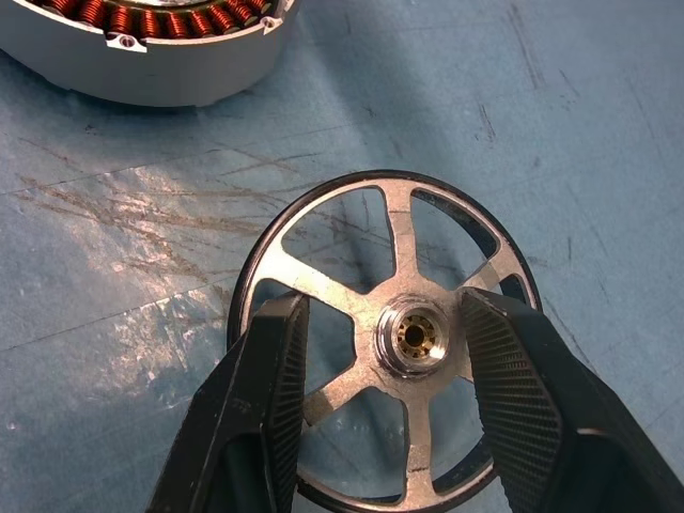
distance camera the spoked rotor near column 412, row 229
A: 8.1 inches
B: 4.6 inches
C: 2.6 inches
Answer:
B
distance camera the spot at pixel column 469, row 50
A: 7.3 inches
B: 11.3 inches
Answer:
A
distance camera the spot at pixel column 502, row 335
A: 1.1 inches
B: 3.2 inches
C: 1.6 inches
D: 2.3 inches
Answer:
B
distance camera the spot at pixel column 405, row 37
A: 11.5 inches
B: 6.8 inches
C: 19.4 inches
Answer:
B
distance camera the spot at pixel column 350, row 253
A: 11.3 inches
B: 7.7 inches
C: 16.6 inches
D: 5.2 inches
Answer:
D
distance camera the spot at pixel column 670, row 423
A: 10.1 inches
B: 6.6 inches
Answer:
B
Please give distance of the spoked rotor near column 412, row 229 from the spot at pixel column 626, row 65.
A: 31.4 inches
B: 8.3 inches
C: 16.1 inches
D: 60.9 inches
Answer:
B
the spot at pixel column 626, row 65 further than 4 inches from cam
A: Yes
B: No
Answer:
A
